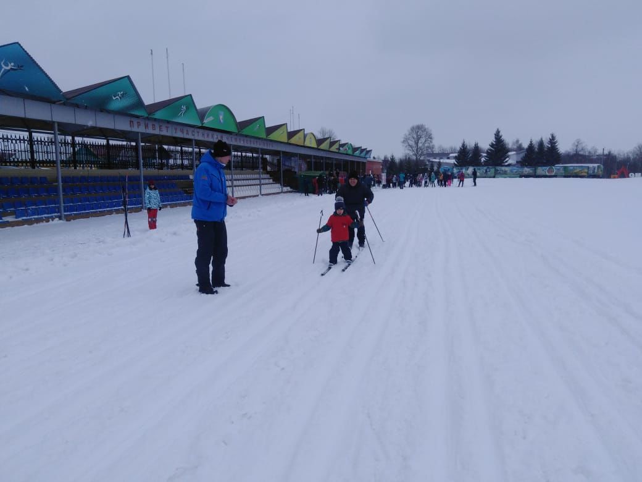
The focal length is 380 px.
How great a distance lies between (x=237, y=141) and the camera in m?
19.6

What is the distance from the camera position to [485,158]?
70938 mm

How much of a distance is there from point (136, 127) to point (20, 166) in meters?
4.68

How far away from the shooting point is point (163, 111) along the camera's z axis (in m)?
14.3

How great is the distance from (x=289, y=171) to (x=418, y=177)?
18296mm

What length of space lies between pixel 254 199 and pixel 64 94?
10861mm

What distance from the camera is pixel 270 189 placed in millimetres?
25766

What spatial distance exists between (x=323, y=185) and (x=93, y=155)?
45.7 feet

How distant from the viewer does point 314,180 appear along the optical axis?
82.8 feet

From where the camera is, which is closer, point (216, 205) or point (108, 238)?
point (216, 205)

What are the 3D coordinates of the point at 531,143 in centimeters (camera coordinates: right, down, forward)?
(3699, -1711, 6712)

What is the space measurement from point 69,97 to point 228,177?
12.4m

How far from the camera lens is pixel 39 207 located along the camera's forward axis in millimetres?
11711

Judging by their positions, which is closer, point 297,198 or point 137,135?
point 137,135

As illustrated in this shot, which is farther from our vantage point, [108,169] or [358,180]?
[108,169]

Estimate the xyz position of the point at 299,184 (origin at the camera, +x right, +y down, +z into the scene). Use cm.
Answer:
(-146, -387, 2612)

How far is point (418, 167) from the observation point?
6919 centimetres

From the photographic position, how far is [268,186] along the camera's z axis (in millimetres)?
26125

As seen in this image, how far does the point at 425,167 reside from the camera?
57781 mm

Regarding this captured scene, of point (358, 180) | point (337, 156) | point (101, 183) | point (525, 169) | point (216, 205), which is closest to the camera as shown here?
point (216, 205)

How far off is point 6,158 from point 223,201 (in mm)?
13506

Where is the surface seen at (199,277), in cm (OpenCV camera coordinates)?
(-156, 46, 490)

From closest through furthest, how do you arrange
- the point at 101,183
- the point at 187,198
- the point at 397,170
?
1. the point at 101,183
2. the point at 187,198
3. the point at 397,170
